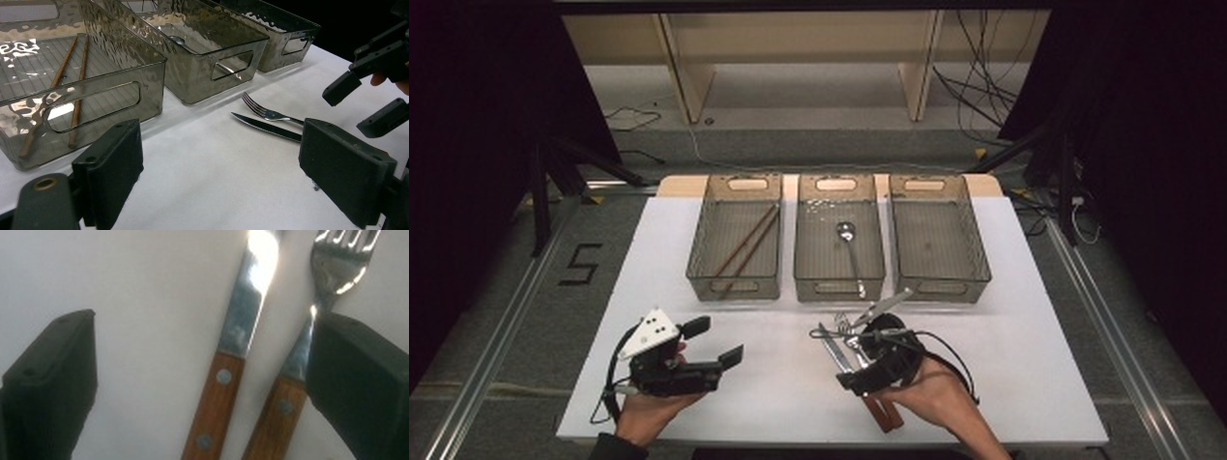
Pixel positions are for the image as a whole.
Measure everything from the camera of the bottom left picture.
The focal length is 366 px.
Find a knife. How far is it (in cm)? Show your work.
Pixel: (237, 335)
Edges: (224, 321), (254, 331)
Apparent size = sqrt((254 - 224)^2 + (331 - 321)^2) = 32 px
Actual size ≈ 1.4 cm
Distance = focal length * actual size / apparent size = 366 * 1.4 / 32 = 16.0 cm
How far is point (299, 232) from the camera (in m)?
0.17
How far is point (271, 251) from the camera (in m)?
0.17
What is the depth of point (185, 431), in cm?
15.8
